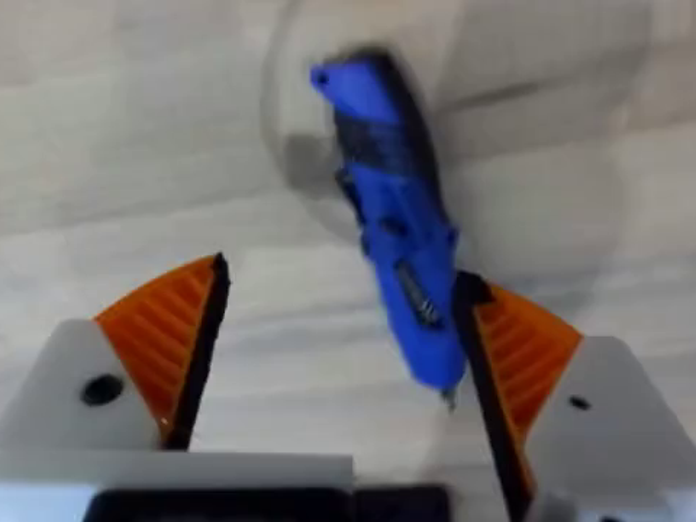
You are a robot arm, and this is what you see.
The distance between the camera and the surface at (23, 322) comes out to 15 inches.
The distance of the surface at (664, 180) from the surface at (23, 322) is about 17 inches.
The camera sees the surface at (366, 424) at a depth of 16 inches.
